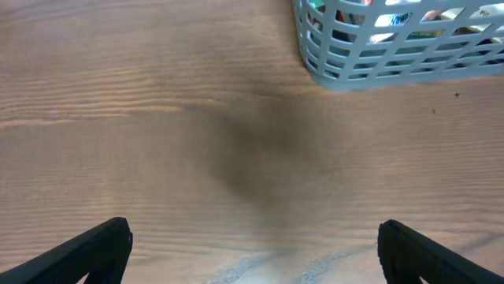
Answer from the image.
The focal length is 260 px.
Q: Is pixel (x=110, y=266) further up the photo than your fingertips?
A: no
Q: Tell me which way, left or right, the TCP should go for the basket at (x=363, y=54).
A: right
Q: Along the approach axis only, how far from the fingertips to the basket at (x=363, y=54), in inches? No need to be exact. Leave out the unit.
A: 7
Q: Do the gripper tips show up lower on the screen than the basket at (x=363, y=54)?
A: yes
